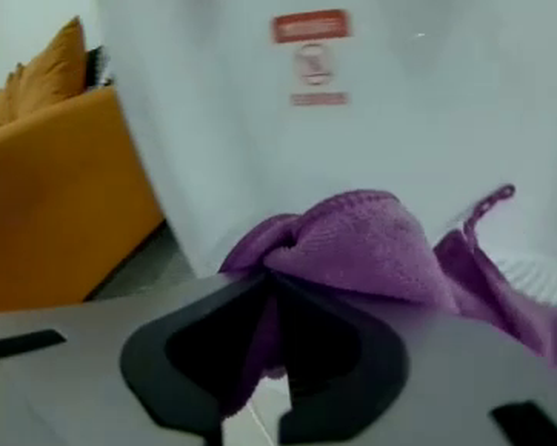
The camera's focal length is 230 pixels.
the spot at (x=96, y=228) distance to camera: 46.0 cm.
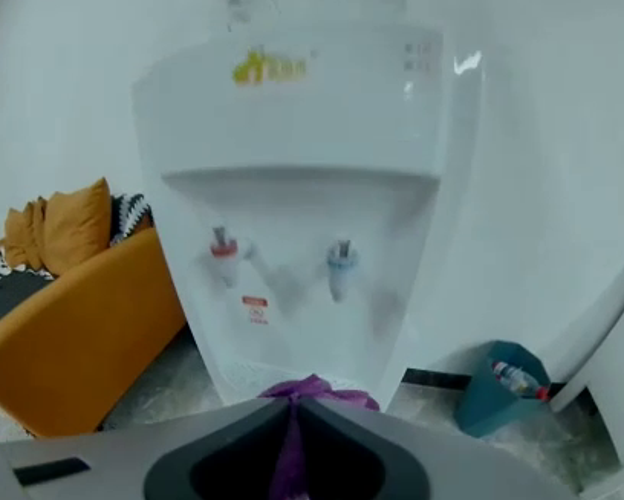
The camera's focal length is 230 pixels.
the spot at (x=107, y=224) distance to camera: 57.6 cm.
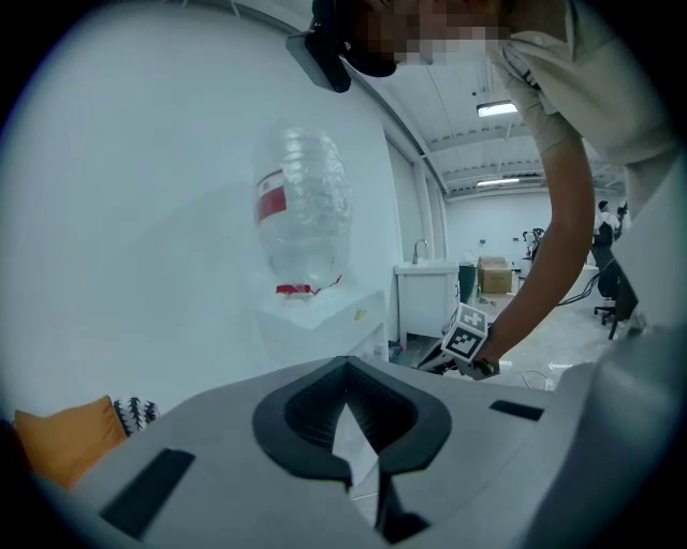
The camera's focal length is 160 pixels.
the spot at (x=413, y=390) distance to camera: 6.2 cm.
